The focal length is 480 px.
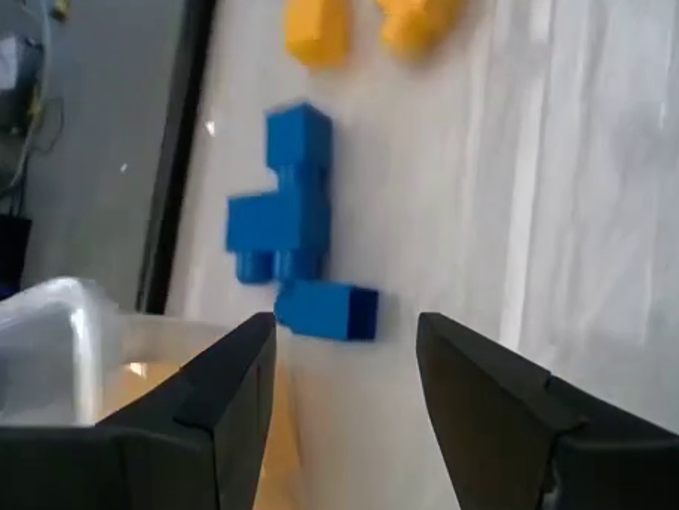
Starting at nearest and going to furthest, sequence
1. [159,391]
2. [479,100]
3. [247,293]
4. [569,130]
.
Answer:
[159,391] → [569,130] → [479,100] → [247,293]

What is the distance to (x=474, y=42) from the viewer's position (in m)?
0.272

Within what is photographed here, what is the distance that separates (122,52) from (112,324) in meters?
2.358

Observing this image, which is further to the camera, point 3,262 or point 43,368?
point 3,262

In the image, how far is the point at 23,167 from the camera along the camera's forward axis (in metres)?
2.581

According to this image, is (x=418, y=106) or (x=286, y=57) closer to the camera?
(x=418, y=106)

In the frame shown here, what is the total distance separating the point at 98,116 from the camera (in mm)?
2177

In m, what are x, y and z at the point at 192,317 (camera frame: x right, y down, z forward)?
(-0.116, 0.049, 0.367)

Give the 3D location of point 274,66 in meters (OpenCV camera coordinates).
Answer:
(-0.050, -0.141, 0.355)

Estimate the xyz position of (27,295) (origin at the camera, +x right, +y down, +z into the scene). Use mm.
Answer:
(-142, 18, 204)

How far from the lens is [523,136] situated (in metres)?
0.251

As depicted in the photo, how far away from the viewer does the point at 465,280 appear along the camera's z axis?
10.13 inches

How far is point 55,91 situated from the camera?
2.474 metres

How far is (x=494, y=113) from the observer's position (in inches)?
10.28

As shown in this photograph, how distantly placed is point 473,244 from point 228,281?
0.588 ft

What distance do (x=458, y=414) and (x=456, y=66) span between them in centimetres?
23.6

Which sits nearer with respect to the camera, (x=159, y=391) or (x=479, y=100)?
(x=159, y=391)

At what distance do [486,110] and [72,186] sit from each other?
2.417 metres

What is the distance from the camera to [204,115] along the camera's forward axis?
1.283 ft

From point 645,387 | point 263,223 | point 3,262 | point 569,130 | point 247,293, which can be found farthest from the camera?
point 3,262

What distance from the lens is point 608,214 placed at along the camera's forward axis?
0.227m

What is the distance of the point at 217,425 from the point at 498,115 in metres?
0.242

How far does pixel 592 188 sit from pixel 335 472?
8.02 inches
